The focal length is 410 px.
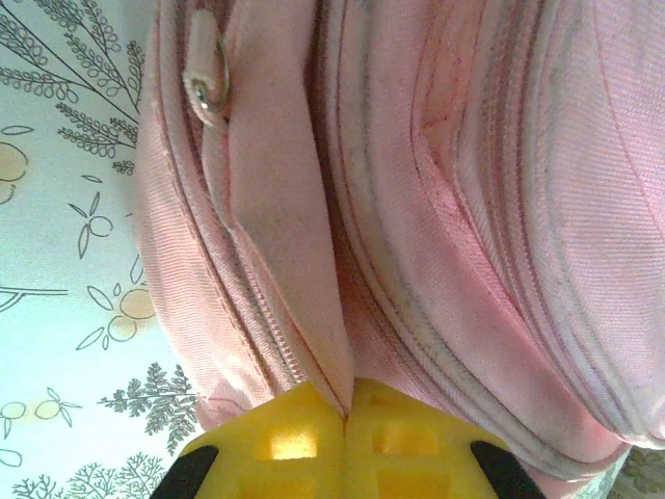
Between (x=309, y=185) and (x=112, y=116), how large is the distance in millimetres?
77

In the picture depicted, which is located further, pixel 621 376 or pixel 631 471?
pixel 631 471

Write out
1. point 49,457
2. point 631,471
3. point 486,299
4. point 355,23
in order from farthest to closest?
point 631,471, point 49,457, point 486,299, point 355,23

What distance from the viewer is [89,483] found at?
0.146 m

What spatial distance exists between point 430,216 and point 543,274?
0.034 m

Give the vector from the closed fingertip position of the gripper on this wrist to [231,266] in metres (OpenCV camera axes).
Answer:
(-0.026, -0.031, 0.000)

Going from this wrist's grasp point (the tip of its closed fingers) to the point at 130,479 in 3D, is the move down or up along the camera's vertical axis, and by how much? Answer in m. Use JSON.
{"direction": "down", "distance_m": 0.054}

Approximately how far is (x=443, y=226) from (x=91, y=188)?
0.106 meters

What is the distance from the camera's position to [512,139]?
0.098m

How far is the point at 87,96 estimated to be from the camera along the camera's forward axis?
0.118m

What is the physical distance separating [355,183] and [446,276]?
3.5cm

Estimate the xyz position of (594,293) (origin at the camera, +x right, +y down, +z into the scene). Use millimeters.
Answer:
(70, 12, 108)

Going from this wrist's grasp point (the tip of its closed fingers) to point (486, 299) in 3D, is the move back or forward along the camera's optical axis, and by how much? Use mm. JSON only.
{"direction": "forward", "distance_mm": 19}

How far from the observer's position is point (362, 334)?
0.109 metres

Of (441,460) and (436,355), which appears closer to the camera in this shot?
(441,460)

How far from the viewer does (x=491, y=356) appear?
0.113 m

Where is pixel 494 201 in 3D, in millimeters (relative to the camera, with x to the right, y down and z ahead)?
(41, -13, 104)

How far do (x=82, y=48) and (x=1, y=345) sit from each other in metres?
0.091

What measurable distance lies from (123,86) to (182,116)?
0.048 m

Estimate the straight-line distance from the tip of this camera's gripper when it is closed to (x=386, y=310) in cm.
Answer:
2.5

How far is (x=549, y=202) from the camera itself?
0.100 meters

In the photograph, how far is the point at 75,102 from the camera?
0.116 metres

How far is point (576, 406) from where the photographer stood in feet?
0.420

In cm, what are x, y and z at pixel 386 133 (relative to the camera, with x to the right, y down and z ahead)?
(1.2, -2.9, 9.9)

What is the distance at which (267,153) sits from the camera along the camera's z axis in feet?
0.268

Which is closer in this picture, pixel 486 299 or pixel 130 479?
pixel 486 299

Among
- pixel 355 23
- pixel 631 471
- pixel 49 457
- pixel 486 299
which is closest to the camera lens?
pixel 355 23
